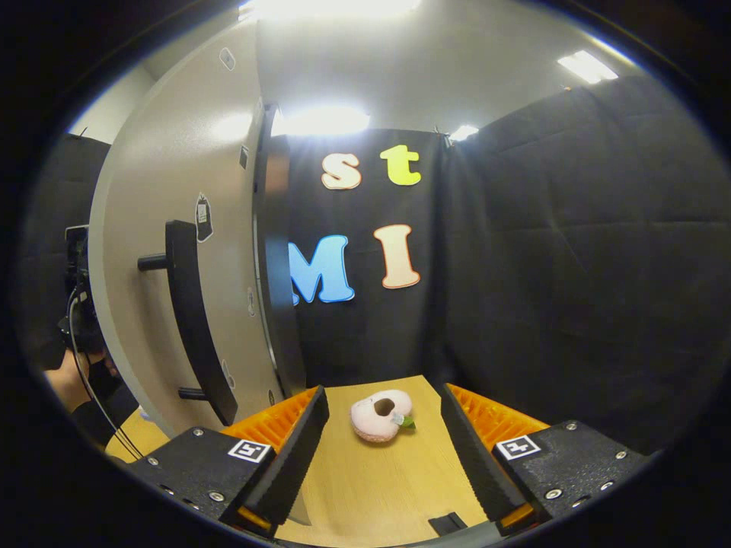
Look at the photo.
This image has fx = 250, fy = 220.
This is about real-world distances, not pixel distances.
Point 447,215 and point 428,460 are 1.025 meters apart.
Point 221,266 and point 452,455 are 0.644 meters apart.
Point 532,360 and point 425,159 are 1.102 meters apart.
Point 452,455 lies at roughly 0.397 meters from the camera.
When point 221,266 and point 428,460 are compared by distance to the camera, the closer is point 221,266.
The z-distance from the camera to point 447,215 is 1.001 meters.
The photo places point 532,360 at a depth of 0.617 meters.
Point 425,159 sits 1.057 meters from the camera.
